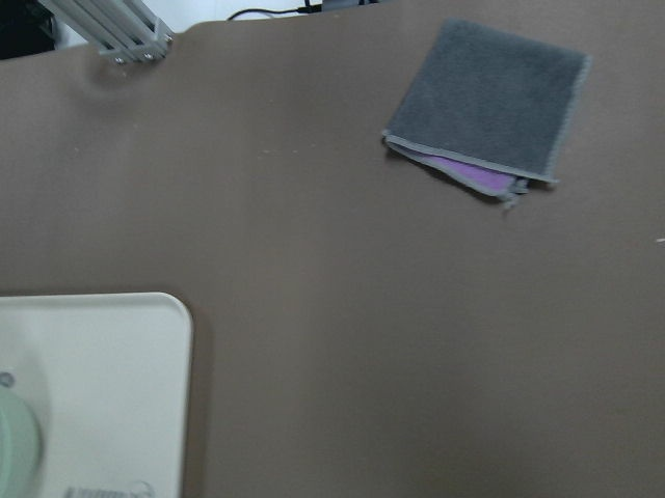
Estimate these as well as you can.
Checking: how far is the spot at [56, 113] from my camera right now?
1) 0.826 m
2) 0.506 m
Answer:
2
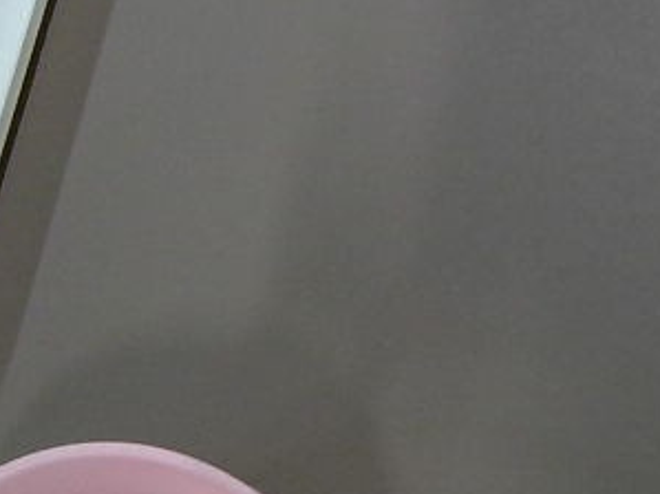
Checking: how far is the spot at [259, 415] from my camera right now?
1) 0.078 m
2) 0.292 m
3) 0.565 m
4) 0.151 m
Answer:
2
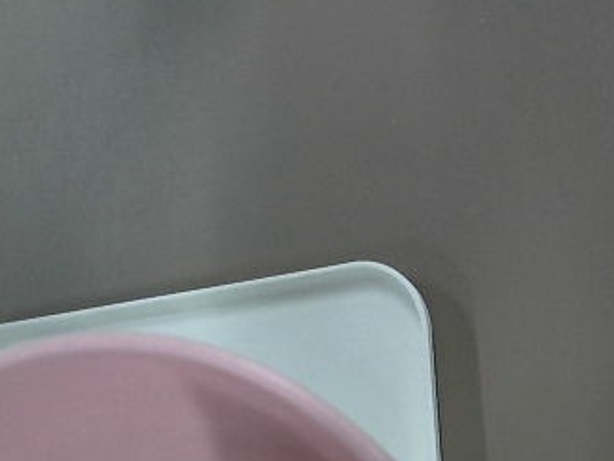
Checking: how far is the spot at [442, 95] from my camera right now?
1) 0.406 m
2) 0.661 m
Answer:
1
